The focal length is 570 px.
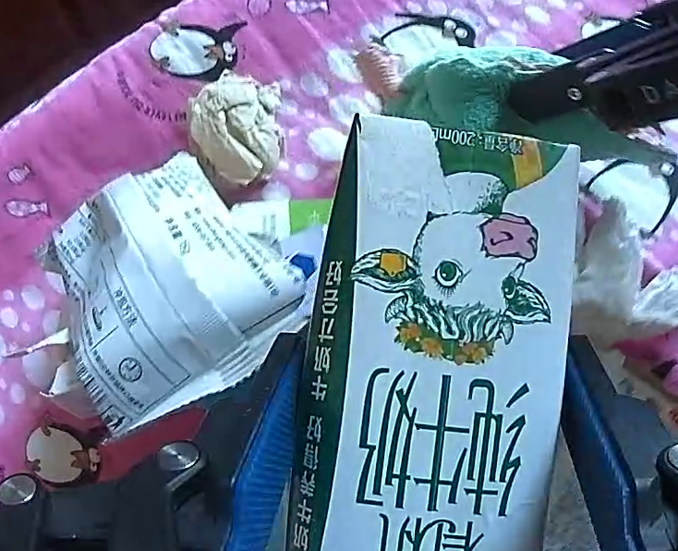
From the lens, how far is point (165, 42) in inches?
11.30

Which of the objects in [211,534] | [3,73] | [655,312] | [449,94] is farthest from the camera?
[3,73]

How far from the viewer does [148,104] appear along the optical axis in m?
0.287

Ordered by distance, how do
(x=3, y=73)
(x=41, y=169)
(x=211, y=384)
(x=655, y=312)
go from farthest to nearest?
(x=3, y=73) > (x=41, y=169) > (x=655, y=312) > (x=211, y=384)

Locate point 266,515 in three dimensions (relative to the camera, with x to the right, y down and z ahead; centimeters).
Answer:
(-1.3, 3.9, 8.7)

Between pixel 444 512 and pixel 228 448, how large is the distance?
0.126 ft

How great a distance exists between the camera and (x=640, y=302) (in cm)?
20.6

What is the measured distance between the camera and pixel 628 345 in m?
0.215

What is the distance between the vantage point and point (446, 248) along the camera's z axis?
3.84 inches

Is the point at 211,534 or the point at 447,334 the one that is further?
the point at 447,334

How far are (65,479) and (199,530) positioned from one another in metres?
0.209

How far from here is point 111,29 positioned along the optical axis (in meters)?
1.059

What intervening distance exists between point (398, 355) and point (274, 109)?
0.681 ft

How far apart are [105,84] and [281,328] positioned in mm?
196

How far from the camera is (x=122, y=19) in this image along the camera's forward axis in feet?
3.473

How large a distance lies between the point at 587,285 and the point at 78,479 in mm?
240

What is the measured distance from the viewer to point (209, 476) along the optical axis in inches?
3.13

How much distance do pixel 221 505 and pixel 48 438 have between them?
219 mm

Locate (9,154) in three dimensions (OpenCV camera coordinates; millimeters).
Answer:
(-185, -60, 272)

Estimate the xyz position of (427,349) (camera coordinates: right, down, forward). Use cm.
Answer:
(1.5, 1.3, 9.6)

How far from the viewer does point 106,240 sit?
192 mm

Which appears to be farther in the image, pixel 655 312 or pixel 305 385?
pixel 655 312
